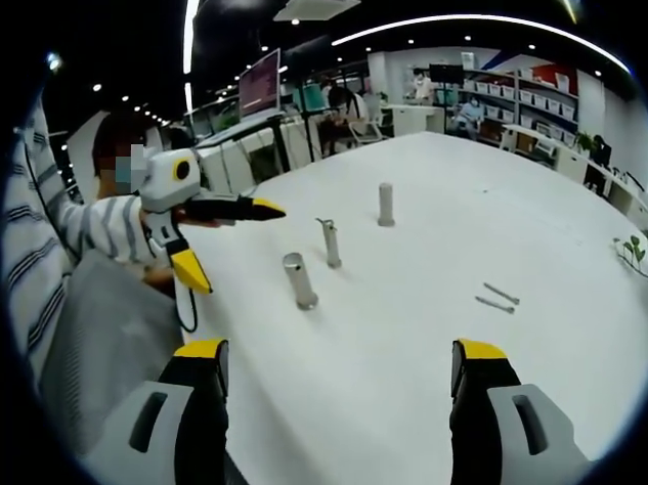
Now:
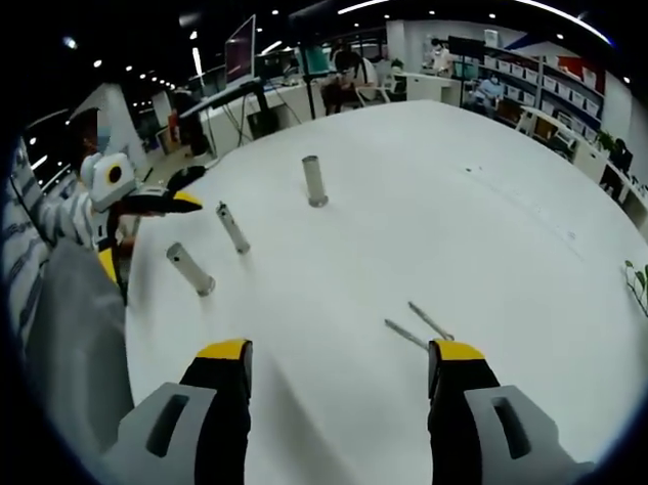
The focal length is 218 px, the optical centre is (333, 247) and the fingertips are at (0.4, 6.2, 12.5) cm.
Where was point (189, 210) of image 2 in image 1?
[269, 217]
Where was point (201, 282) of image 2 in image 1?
[308, 295]
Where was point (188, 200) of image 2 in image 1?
[270, 206]
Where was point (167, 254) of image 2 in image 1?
[282, 263]
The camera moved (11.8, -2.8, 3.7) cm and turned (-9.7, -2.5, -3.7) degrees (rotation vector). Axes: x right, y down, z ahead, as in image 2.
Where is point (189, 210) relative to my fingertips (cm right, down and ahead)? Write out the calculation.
Match in image 1: (269, 217)
Lens distortion: too large to triangulate
Depth by eye: about 25.0 cm
Right of the camera: about -19.8 cm
Down from the camera: about -5.1 cm
From the fingertips = (right, down, depth) - fingertips = (-19.8, -5.1, 25.0) - (0.4, 6.2, 12.5) = (-20.2, -11.3, 12.5) cm
Between the fingers? no
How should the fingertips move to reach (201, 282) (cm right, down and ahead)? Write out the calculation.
Match in image 1: (308, 295)
Lens distortion: too large to triangulate
Depth by eye: about 19.4 cm
Right of the camera: about -13.7 cm
Down from the camera: about 3.7 cm
From the fingertips = (right, down, depth) - fingertips = (-13.7, 3.7, 19.4) - (0.4, 6.2, 12.5) = (-14.1, -2.5, 6.9) cm
Between the fingers? no
